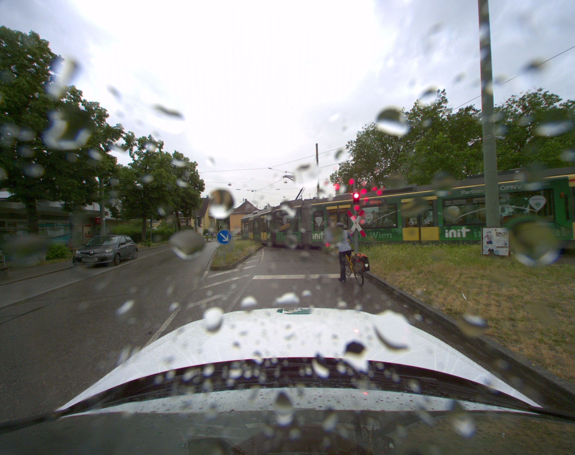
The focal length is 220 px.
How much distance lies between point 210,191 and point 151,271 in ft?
13.7

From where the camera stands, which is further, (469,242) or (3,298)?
(469,242)

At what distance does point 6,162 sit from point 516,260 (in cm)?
2167

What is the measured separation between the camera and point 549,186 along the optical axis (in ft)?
26.8

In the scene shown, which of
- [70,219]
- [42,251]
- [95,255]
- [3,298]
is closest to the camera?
[3,298]

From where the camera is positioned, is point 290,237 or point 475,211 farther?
point 290,237

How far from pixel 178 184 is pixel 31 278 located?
16396mm

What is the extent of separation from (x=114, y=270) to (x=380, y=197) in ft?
40.9

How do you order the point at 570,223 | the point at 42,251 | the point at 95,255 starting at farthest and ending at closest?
the point at 42,251 > the point at 95,255 > the point at 570,223

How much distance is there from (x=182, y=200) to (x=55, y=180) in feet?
59.7

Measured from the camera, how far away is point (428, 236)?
10397 millimetres

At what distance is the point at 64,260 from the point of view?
12944 mm

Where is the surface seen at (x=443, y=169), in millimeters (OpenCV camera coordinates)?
(13462, -4957, 19101)

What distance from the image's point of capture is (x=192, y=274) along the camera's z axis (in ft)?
27.1

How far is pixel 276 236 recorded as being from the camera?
1679 cm

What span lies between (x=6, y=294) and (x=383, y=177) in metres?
34.0

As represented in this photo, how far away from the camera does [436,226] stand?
10.2m

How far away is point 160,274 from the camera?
8110mm

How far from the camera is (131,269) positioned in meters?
9.90

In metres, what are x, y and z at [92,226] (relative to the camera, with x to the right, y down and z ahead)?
(-21.21, 0.03, 22.89)

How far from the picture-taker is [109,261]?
10580mm

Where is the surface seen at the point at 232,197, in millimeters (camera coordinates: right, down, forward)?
(-2418, -1161, 8842)

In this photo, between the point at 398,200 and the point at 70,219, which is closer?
the point at 398,200
